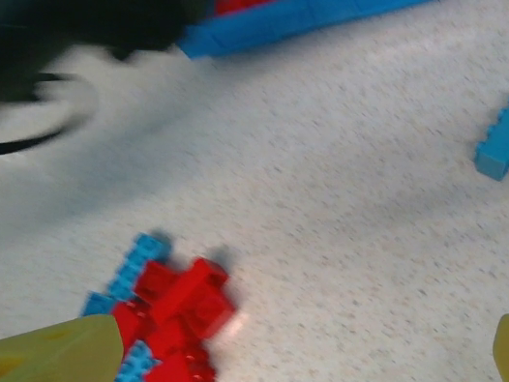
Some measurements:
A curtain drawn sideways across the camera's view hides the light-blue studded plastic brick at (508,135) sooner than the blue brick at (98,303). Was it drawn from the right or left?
Right

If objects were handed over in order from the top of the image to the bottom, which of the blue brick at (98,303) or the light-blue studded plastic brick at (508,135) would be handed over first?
The light-blue studded plastic brick

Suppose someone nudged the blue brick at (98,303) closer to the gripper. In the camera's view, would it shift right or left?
Right

